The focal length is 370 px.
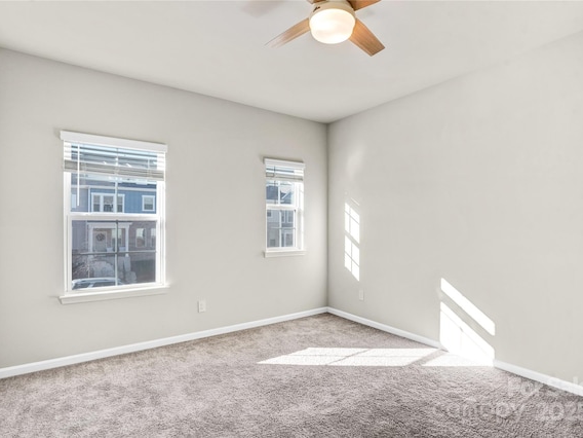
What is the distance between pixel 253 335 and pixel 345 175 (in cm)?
230

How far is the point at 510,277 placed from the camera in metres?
3.13

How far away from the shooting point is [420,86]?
3.74m

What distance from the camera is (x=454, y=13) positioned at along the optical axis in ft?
8.14

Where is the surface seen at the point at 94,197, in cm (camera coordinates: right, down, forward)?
(-182, -19, 337)

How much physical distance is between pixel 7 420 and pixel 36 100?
2.43 m

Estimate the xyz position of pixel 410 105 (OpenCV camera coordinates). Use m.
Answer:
(1.27, -1.22, 3.97)

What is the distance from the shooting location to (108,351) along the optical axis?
3356 mm

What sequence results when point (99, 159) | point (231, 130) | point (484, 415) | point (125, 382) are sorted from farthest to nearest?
point (231, 130) > point (99, 159) > point (125, 382) > point (484, 415)

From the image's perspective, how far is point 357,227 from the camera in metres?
4.59

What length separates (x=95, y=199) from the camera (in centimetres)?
338

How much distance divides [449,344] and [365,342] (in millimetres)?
794

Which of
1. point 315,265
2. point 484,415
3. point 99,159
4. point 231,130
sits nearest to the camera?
point 484,415

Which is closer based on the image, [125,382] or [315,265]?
[125,382]

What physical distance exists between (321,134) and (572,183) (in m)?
2.97

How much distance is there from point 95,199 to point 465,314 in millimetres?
3603

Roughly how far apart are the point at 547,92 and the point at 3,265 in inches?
178

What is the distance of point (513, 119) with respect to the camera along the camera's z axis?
10.2 ft

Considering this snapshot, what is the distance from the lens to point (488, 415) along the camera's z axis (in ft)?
7.87

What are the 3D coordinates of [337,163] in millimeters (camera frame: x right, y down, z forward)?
(609, -734, 4918)

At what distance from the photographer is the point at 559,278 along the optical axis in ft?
9.30

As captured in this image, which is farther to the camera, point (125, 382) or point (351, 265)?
point (351, 265)
